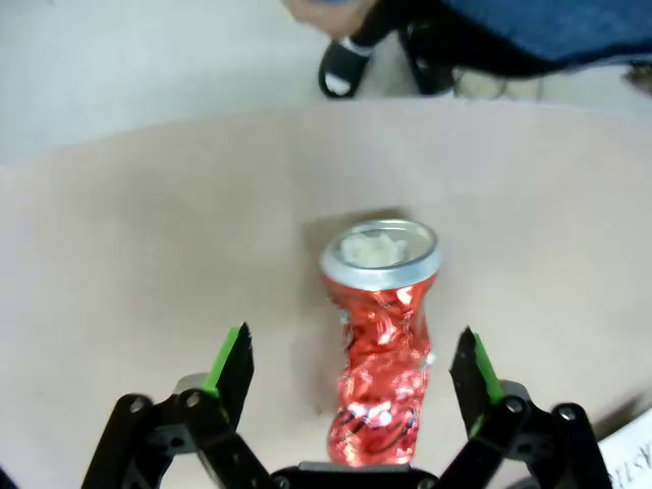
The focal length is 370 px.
i need the depth for point x=162, y=381
around 19.1 cm
Identify the one closer to the camera: point x=46, y=57 or point x=189, y=236.
point x=189, y=236
Which is nearer to us in this shot, point x=534, y=260 or point x=139, y=269?
point x=139, y=269
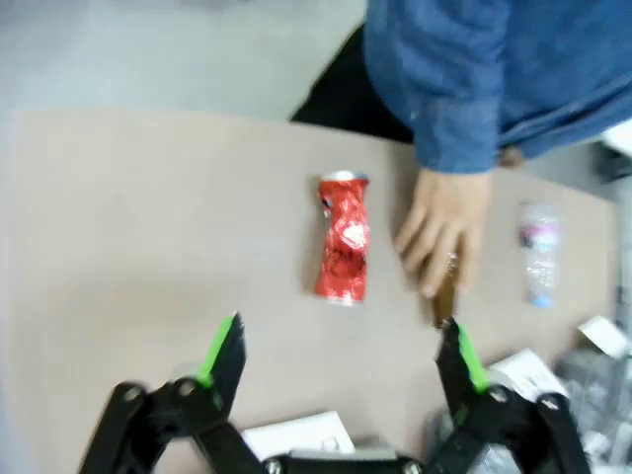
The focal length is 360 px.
i need the depth for point x=522, y=412
around 8.3 cm
Identify the one closer to the camera: point x=454, y=366 or point x=78, y=23.
point x=454, y=366
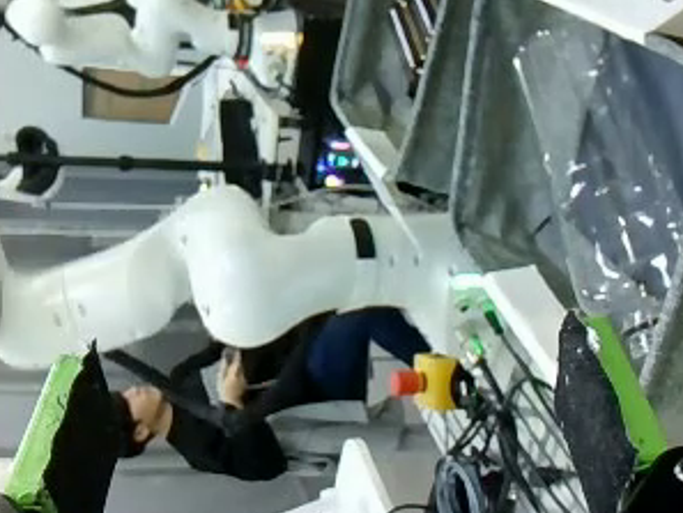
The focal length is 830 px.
i need the depth for point x=226, y=166
around 220.3 cm
Identify the one closer to the camera: point x=493, y=339 or point x=267, y=97.
point x=493, y=339
